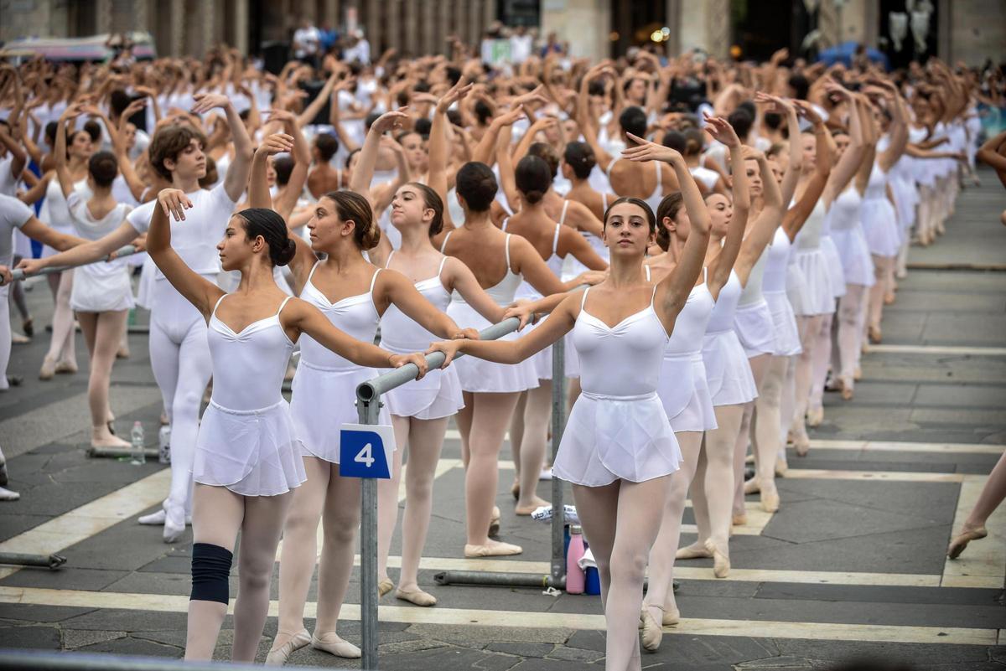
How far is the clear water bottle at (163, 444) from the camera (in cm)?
2084.4
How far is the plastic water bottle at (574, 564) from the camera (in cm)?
1523.4
